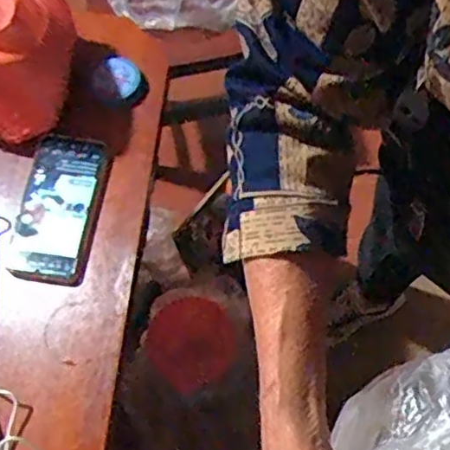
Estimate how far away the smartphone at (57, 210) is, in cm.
70.8
